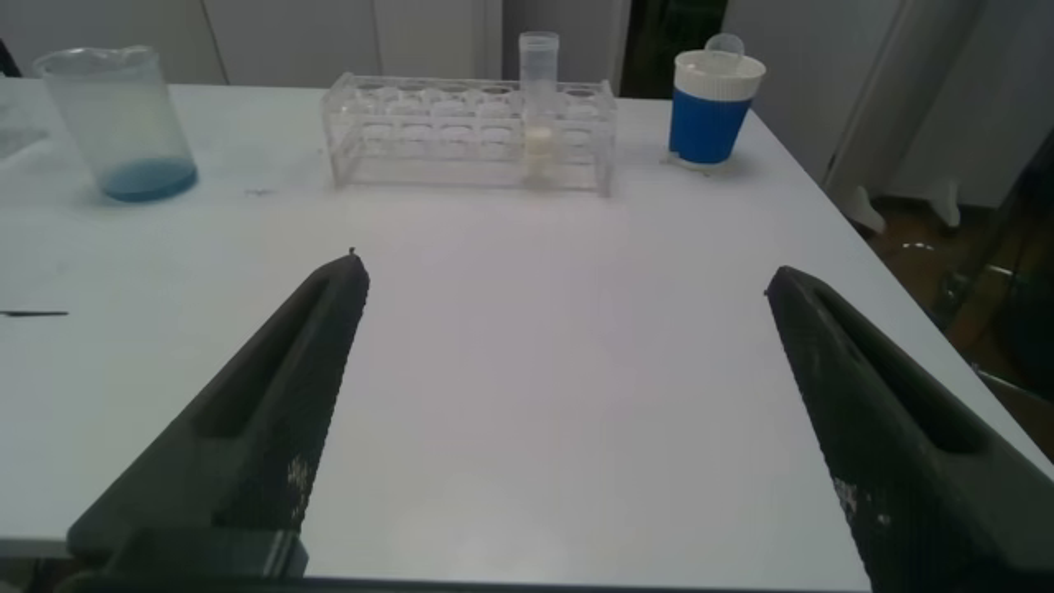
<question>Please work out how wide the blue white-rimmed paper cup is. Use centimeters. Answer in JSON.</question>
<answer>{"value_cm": 6.2}</answer>
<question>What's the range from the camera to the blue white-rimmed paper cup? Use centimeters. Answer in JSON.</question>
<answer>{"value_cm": 45.4}</answer>
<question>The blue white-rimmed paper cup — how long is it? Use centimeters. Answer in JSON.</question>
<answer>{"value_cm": 9.9}</answer>
